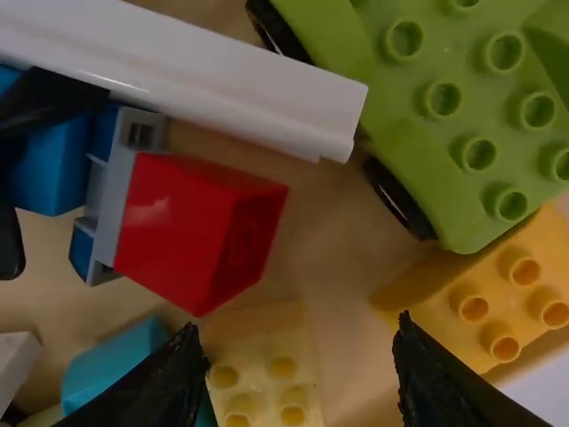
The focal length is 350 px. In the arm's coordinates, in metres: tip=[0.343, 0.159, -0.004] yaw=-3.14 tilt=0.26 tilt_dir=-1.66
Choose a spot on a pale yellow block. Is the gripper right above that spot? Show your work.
Pale yellow block: at (258, 379)
Spot straight below the gripper: (293, 337)
Offset right in the image ≈ -0.010 m
Offset up in the image ≈ -0.012 m
Image right, in the arm's axes = (cos(yaw), sin(yaw)) = (cos(-3.14), sin(-3.14)) = (-1.000, -0.002)
Image up, in the arm's axes = (-sin(yaw), cos(yaw)) = (0.002, -1.000)
Move = offset right × image right + offset up × image up = -0.010 × (-1.000, -0.002) + (-0.012) × (0.002, -1.000) = (0.010, 0.012) m
New position = tip + move = (0.343, 0.159) + (0.010, 0.012) = (0.353, 0.171) m
Distance to move = √(0.010² + 0.012²) = 0.016 m
Lined up (within 0.02 m)? 0.016 < 0.02, so yes
